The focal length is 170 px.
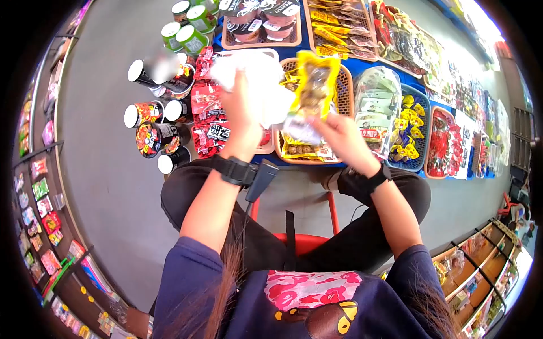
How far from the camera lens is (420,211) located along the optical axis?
0.931 ft

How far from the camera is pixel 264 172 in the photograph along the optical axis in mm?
270

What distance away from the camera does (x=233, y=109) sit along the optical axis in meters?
0.218

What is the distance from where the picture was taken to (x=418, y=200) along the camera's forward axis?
28.0cm

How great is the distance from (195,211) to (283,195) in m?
0.598

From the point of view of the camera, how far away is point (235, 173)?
0.236 meters

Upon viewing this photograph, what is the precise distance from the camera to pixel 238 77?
0.691 feet

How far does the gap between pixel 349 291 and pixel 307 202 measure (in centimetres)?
64.2

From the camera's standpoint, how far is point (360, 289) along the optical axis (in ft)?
0.638

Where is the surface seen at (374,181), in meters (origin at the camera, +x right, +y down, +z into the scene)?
(0.158, -0.001, 0.252)

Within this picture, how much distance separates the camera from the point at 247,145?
24.1cm

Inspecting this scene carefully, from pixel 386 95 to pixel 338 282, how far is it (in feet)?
1.844

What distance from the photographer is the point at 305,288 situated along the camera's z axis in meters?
0.233

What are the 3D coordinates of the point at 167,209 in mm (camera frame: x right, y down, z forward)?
(-197, 51, 266)

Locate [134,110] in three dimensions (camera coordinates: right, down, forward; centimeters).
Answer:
(-39.1, -19.5, 32.4)
